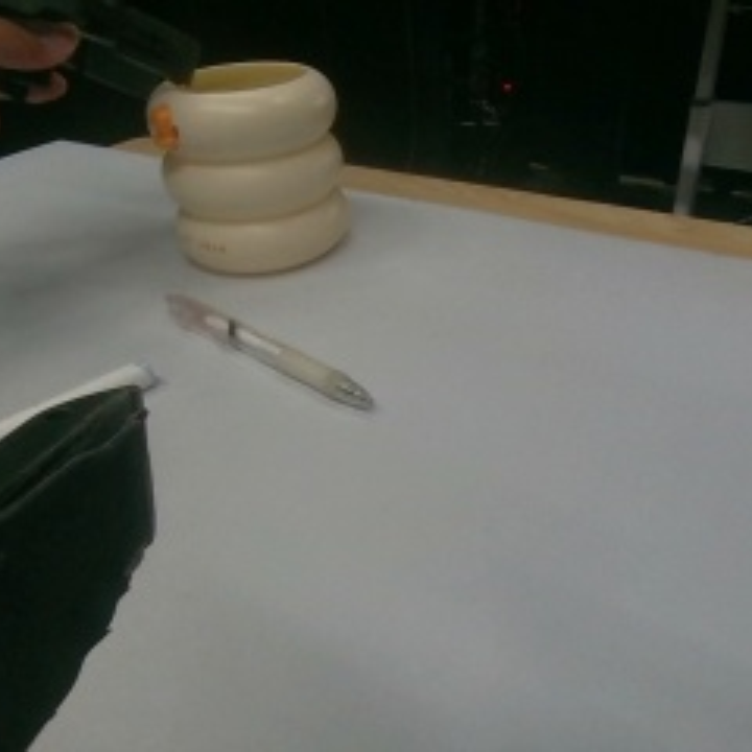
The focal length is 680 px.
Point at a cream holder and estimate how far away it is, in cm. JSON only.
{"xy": [239, 123], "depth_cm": 33.7}
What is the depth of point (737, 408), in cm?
27.3
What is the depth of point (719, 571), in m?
0.208
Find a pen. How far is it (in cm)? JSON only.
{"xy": [195, 314], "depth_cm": 34.1}
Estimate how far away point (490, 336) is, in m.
0.326
